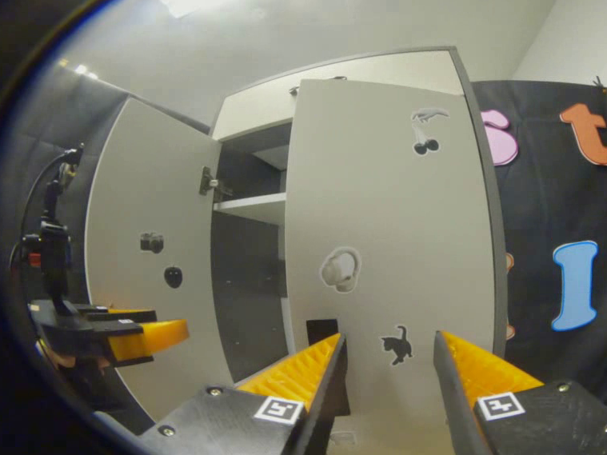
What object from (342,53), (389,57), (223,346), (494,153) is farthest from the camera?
(342,53)

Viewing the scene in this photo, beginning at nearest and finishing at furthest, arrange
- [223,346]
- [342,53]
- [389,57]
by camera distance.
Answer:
1. [389,57]
2. [223,346]
3. [342,53]

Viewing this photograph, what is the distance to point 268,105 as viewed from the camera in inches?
18.65

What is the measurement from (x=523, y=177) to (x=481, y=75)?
1634 mm

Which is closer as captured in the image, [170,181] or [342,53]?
[170,181]

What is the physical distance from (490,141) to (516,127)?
11.3cm

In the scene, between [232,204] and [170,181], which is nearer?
[170,181]

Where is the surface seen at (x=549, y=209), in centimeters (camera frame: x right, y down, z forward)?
(66.7, -6.3, 46.6)

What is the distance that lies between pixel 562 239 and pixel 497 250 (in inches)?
18.90

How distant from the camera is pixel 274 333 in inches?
26.03

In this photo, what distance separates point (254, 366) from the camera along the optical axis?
54.8 centimetres

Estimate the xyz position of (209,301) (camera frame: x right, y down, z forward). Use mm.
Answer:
(-196, 159, 469)

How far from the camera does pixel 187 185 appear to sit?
44.6 cm

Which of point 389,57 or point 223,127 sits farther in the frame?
point 223,127

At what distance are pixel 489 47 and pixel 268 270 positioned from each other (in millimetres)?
2108

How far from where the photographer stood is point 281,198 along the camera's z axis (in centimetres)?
45.2

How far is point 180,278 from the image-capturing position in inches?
16.33

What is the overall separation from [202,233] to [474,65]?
85.40 inches

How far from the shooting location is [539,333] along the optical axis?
0.443m

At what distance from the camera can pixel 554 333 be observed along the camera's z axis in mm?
409

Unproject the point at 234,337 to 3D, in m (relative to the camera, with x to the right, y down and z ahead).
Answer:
(-0.171, 0.266, 0.516)

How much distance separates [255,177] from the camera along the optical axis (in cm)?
64.8

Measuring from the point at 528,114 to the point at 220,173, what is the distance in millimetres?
926
